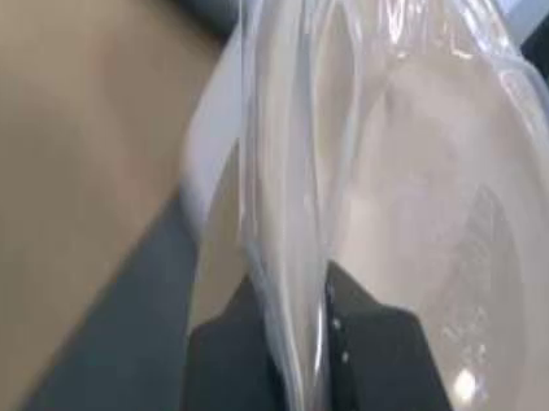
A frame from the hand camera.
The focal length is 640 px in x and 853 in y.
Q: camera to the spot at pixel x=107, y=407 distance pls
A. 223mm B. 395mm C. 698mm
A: A
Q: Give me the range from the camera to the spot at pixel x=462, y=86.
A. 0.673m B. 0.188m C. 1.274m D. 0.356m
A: B
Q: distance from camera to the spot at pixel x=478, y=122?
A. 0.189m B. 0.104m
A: A
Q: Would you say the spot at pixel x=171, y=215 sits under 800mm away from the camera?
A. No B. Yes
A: B
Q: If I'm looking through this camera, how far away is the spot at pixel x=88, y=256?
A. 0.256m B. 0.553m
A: A
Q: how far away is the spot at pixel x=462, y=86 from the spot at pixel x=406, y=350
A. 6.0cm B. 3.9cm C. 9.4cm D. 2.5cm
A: C
